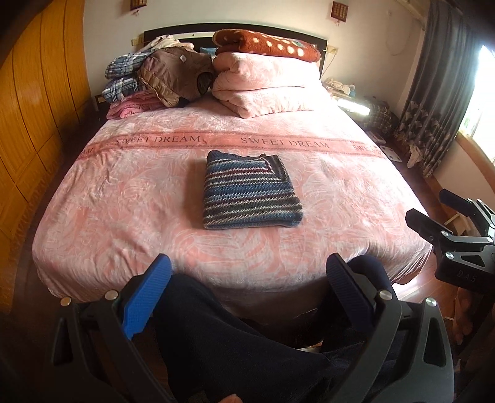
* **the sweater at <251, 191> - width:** 24.5 cm
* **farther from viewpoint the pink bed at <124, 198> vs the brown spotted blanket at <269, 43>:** the brown spotted blanket
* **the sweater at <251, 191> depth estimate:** 50.2 cm
